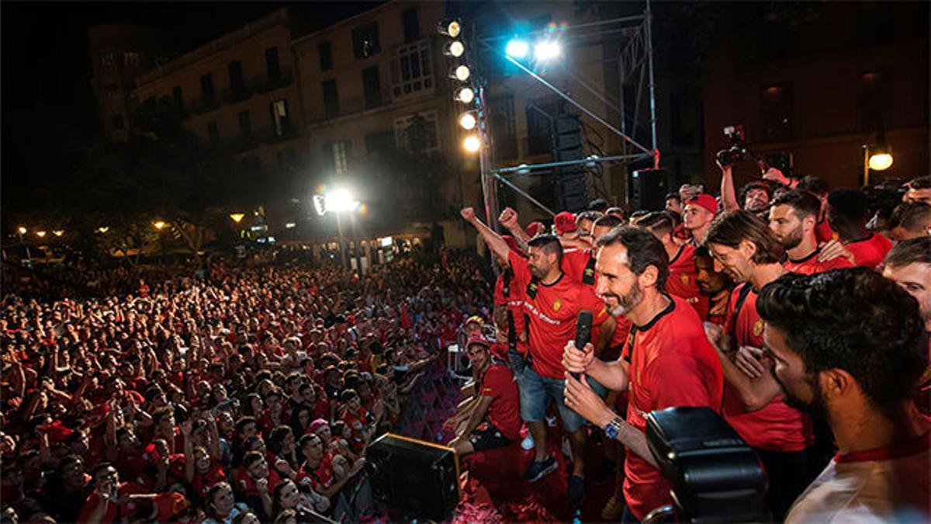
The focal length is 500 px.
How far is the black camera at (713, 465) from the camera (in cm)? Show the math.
Edges: (641, 521), (770, 521)
Physical size ≈ 31.8 cm
Apparent size = 770 − 641 = 129 px
Distance = focal length × physical size ÷ apparent size = 500 × 31.8 ÷ 129 = 123.3 cm
